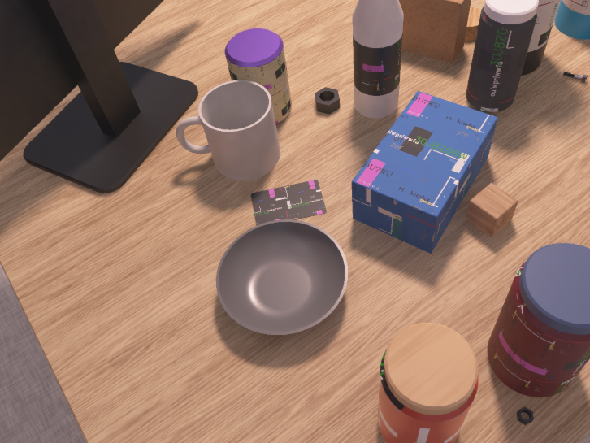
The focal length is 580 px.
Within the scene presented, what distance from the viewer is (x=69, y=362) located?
0.613 metres

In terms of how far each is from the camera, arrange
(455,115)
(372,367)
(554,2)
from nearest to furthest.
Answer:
(372,367)
(455,115)
(554,2)

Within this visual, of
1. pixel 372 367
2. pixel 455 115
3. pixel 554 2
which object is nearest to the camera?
pixel 372 367

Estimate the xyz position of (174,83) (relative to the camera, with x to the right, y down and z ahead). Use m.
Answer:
(-0.176, -0.202, 0.844)

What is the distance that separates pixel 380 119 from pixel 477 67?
0.448 ft

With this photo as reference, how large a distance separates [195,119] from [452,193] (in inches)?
12.34

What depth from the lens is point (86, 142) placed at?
0.790 meters

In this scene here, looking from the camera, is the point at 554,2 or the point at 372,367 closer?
the point at 372,367

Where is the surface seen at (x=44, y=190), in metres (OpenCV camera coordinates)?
(-0.330, -0.041, 0.760)

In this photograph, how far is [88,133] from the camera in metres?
0.800

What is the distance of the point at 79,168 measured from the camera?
763 millimetres

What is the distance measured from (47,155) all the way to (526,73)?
0.663m

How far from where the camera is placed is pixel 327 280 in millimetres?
628

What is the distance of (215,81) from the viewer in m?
0.853

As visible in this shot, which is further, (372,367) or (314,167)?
(314,167)

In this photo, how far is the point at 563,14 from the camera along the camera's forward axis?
2.696 ft

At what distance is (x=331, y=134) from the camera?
2.516 feet

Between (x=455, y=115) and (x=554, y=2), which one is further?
(x=554, y=2)

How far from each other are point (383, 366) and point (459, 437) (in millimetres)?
144

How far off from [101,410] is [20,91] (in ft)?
1.198

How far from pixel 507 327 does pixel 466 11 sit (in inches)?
18.78

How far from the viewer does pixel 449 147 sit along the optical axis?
64.1 cm

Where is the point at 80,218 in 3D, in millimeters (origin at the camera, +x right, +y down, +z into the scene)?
(-269, -4, 726)
